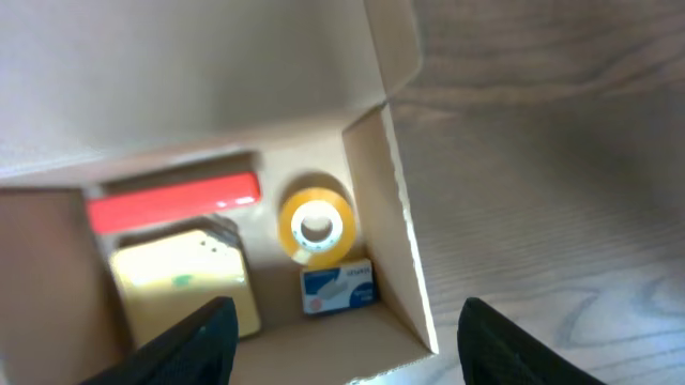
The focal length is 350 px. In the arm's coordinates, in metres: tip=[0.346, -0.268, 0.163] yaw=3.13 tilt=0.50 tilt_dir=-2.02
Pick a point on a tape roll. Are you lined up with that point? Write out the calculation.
Tape roll: at (315, 202)
Going straight down, the gripper lands at: (294, 238)
Offset right in the image ≈ 0.014 m
Offset up in the image ≈ 0.025 m
Image right, in the arm's axes = (cos(yaw), sin(yaw)) = (cos(3.13), sin(3.13)) = (-1.000, 0.012)
Image up, in the arm's axes = (-sin(yaw), cos(yaw)) = (-0.012, -1.000)
Move = offset right * image right + offset up * image up = 0.014 * (-1.000, 0.012) + 0.025 * (-0.012, -1.000) = (-0.014, -0.025) m
Target = tip + move = (0.346, -0.268) + (-0.014, -0.025) = (0.332, -0.293) m
Distance to move = sqrt((-0.014)^2 + (-0.025)^2) = 0.029 m
Lined up (within 0.02 m)? 0.029 >= 0.02, so no
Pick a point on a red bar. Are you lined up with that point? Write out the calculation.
Red bar: at (120, 213)
Going straight down, the gripper lands at: (294, 238)
Offset right in the image ≈ -0.106 m
Offset up in the image ≈ 0.019 m
Image right, in the arm's axes = (cos(yaw), sin(yaw)) = (cos(3.13), sin(3.13)) = (-1.000, 0.012)
Image up, in the arm's axes = (-sin(yaw), cos(yaw)) = (-0.012, -1.000)
Move = offset right * image right + offset up * image up = -0.106 * (-1.000, 0.012) + 0.019 * (-0.012, -1.000) = (0.106, -0.020) m
Target = tip + move = (0.346, -0.268) + (0.106, -0.020) = (0.452, -0.288) m
Distance to move = sqrt(0.106^2 + (-0.020)^2) = 0.108 m
Lined up (within 0.02 m)? 0.108 >= 0.02, so no
